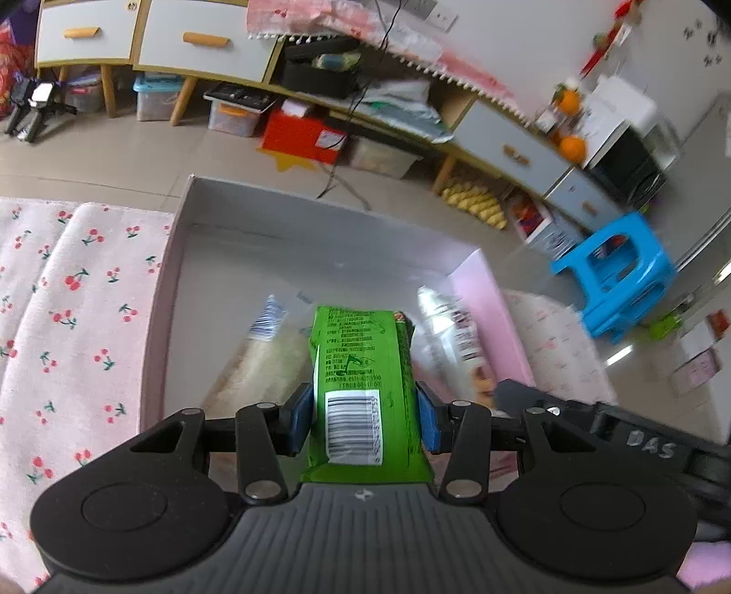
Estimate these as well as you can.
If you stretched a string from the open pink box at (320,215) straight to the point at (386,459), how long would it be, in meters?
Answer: ~0.183 meters
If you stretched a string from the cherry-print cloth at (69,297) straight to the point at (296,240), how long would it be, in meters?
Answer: ~0.173 meters
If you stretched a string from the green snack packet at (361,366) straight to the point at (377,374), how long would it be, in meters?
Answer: ~0.007 meters
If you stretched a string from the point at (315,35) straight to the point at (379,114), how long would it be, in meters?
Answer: ~0.280 meters
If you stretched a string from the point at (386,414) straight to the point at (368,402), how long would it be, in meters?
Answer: ~0.008 meters
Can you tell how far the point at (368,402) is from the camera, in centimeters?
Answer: About 12.5 centimeters from the camera.
